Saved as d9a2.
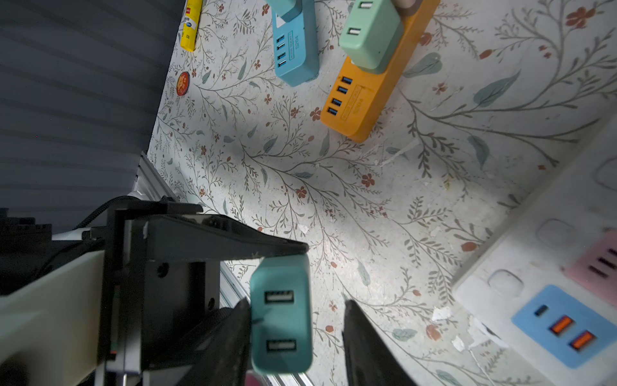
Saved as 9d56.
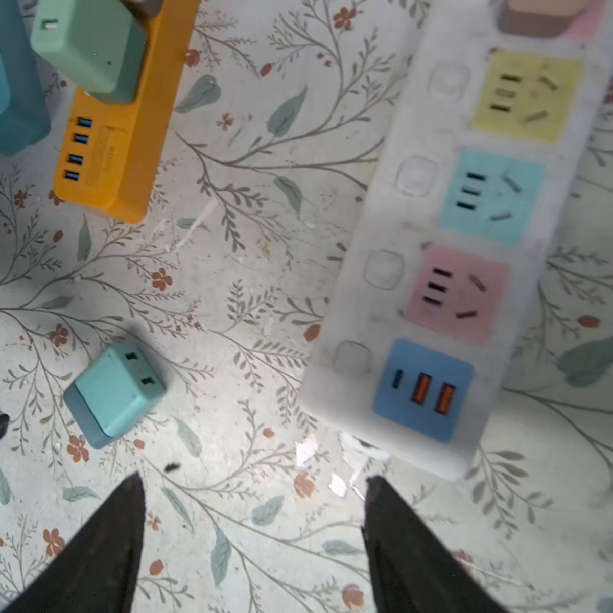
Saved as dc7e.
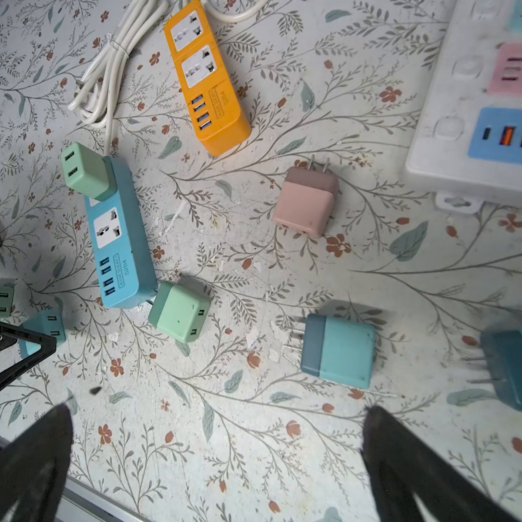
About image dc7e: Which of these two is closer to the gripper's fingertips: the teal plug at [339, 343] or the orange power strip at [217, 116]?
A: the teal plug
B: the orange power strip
A: the teal plug

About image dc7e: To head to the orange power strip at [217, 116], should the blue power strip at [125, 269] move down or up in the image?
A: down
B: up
B: up

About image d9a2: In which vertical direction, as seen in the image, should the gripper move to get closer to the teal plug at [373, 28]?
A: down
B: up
B: up

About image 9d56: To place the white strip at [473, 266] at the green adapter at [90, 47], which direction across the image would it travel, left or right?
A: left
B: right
A: left

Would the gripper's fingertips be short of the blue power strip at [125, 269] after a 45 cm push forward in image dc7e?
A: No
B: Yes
A: No

